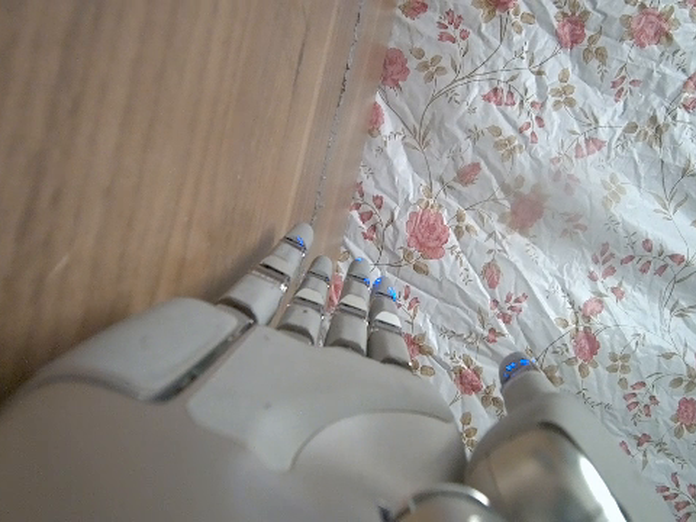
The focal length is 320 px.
[INFO] depth of the spot at (x=370, y=76): 17.6 in
[INFO] distance from the spot at (x=525, y=222) to the spot at (x=693, y=295): 12.4 in
[INFO] farther one between the spot at (x=261, y=489) and the spot at (x=680, y=456): the spot at (x=680, y=456)
[INFO] the spot at (x=525, y=222) distance from viewpoint: 21.1 in
[INFO] the spot at (x=284, y=86) camera range: 6.7 in
[INFO] the spot at (x=442, y=255) range from camera: 21.4 in
[INFO] camera range to the spot at (x=693, y=295): 19.9 in
[INFO] real distance the spot at (x=284, y=86) to the spot at (x=442, y=255): 16.9 in
